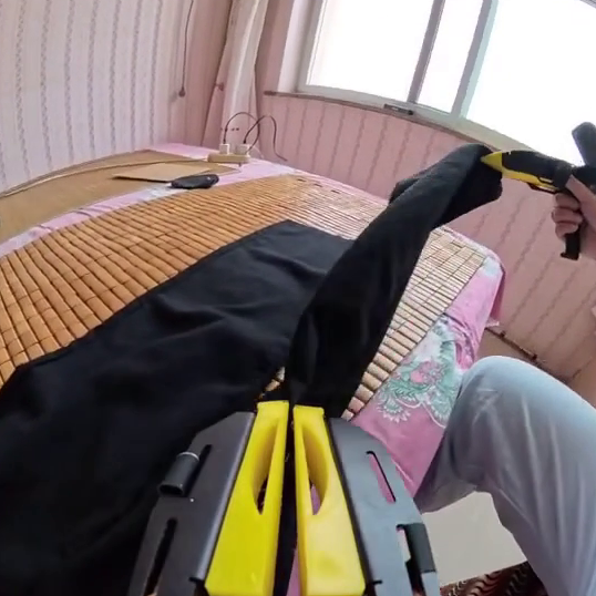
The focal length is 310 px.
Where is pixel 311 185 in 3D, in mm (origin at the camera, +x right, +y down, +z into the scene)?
(59, -491, 1354)

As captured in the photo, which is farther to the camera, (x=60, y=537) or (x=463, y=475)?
(x=463, y=475)

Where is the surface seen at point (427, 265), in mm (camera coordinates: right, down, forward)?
(351, -105, 839)

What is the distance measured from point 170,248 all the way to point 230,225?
201mm

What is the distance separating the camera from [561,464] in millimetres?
265

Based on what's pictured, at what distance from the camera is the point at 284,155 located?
90.50 inches

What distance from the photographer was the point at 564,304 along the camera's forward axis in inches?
57.39

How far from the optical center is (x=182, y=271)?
0.608 m

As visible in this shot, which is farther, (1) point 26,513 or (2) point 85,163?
(2) point 85,163

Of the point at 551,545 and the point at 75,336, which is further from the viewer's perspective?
the point at 75,336

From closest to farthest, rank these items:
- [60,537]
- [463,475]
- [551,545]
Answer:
1. [60,537]
2. [551,545]
3. [463,475]

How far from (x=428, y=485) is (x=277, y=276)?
1.631 feet

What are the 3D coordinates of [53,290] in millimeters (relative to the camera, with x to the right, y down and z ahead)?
(-483, -52, 524)

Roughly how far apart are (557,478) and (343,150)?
2.135 m

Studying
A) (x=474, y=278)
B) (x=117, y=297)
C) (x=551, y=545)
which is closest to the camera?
(x=551, y=545)

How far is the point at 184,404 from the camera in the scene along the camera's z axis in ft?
1.051

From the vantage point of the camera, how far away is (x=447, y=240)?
1.092 meters

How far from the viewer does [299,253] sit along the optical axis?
2.397ft

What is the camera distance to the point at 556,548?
20.4 cm

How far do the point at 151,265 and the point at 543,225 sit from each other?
1.853 m

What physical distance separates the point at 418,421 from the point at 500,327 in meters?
1.754

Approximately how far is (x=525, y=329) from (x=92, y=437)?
2.133 metres

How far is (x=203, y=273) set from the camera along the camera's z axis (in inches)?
23.80
